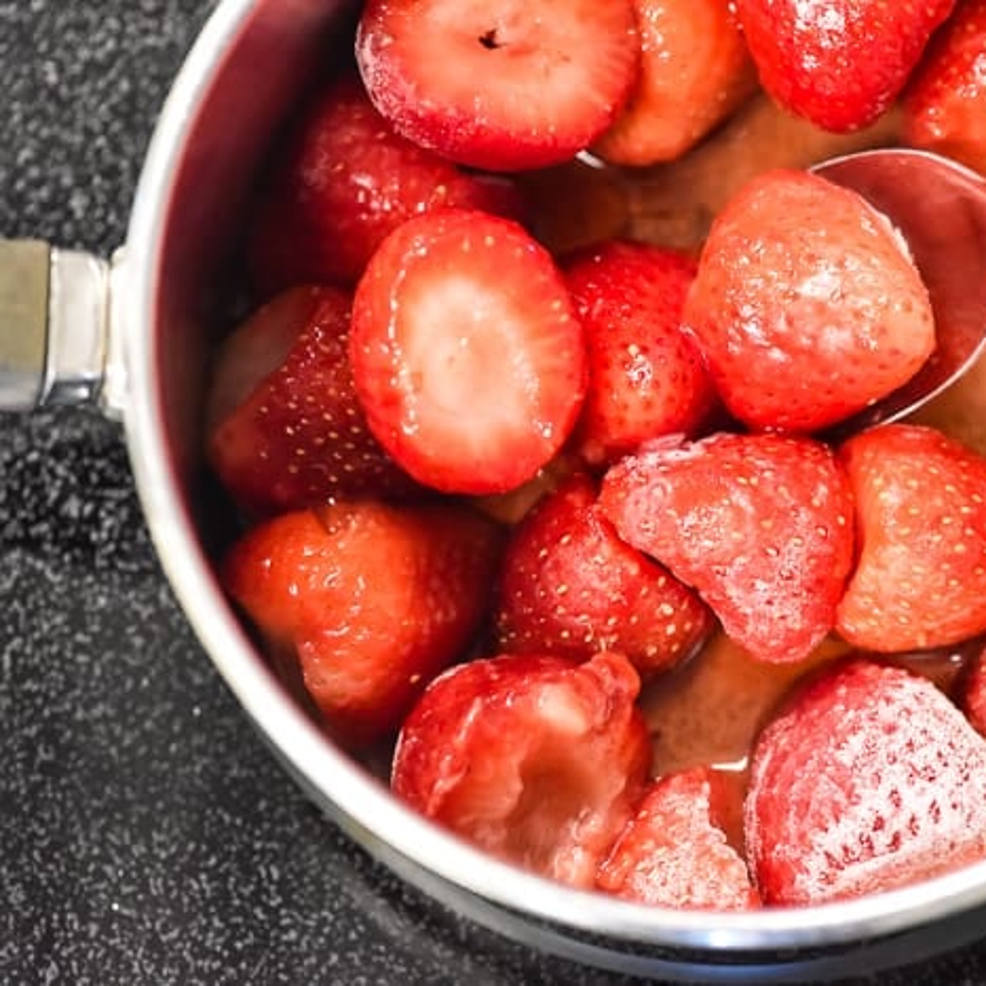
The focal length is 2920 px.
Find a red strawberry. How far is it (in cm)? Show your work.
Pixel: (467, 351)
Edge pixels: (440, 212), (493, 490)
Apparent span = sqrt((493 - 440)^2 + (490 - 212)^2) = 283 px
Real span ≈ 3.7 cm
Distance from the camera = focal length * real span / apparent span = 2920 * 3.7 / 283 = 38.2 cm
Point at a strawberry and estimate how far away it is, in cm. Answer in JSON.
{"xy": [873, 788], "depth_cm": 37.5}
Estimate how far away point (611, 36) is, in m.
0.396
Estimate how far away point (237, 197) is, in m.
0.399
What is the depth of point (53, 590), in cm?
41.8
